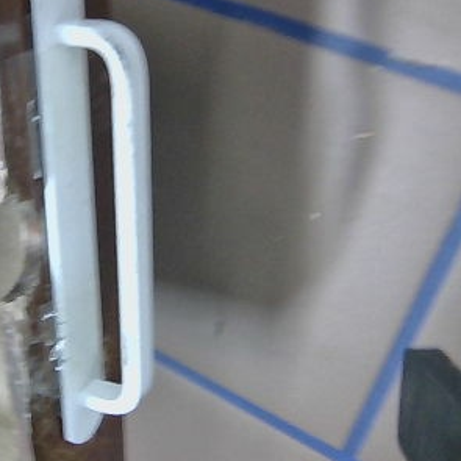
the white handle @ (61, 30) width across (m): 0.038
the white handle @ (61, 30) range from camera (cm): 25.1
